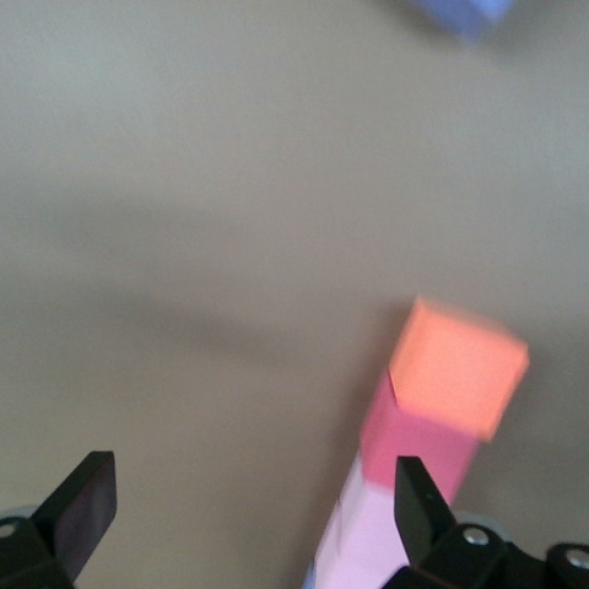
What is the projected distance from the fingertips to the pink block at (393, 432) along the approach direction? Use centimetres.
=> 14.3 centimetres.
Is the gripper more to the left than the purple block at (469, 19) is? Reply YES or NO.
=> YES.
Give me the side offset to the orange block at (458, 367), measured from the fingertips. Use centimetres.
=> Right by 11.8 centimetres.
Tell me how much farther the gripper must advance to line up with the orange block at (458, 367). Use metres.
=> 0.135 metres.
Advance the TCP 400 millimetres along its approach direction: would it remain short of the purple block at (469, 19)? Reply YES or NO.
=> NO.
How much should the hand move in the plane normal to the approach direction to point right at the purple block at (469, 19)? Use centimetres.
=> Right by 12.6 centimetres / up by 22.7 centimetres.
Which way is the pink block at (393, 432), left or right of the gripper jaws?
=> Right.
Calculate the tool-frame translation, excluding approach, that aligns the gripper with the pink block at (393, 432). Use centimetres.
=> Right by 8.0 centimetres / down by 3.7 centimetres.
